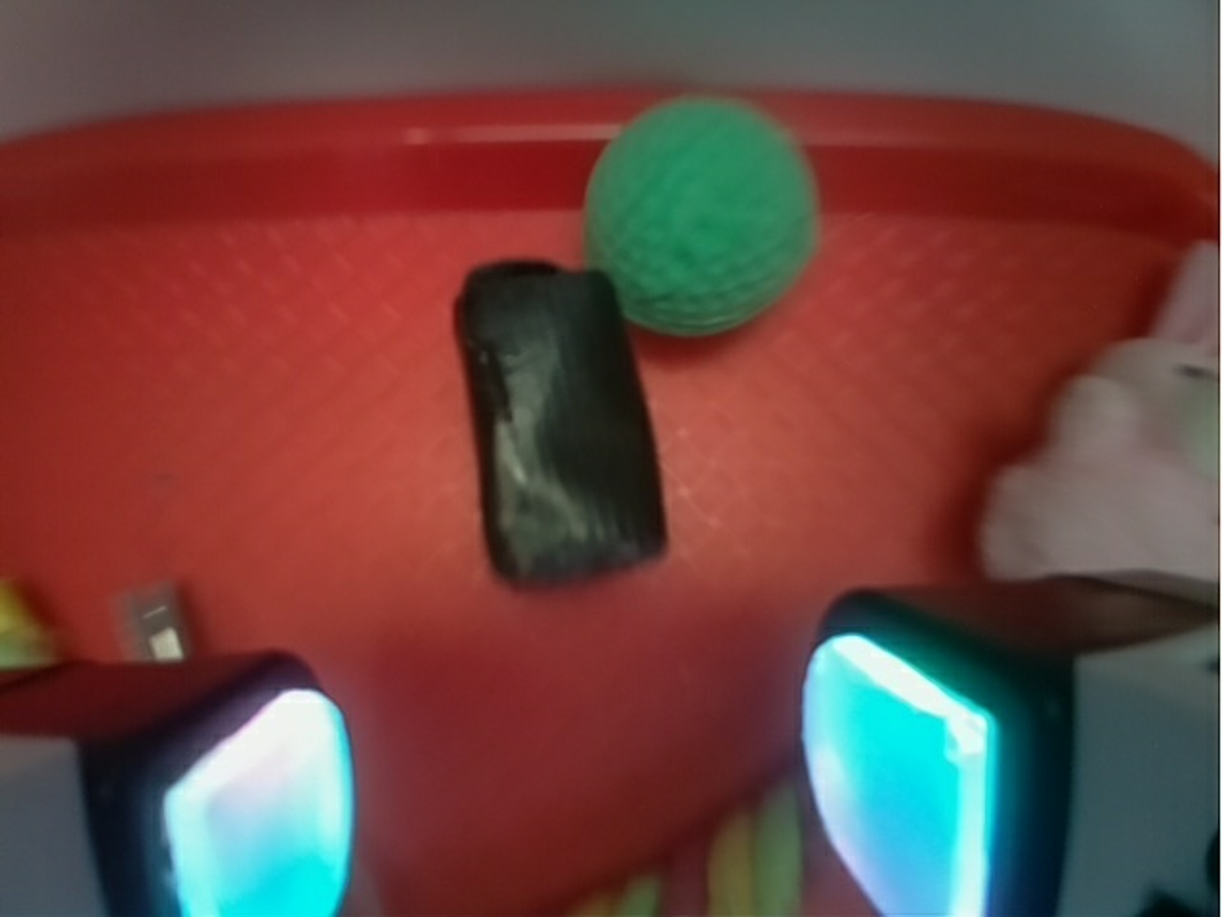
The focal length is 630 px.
> Would the green ball near (705, 214) go between two walls 9 centimetres apart?
yes
> For the log: distance between the black box near (558, 426) and the green ball near (705, 214) in centimeters? Tell me briefly.
I get 4.2 centimetres.
> What's the distance from my viewpoint to the green ball near (705, 214) in centimeters? Tell me briefly.
The depth is 9.4 centimetres.
> Find the distance between the black box near (558, 426) and the camera. Use centimeters. Tell me briefly.
Estimated at 8.0 centimetres.
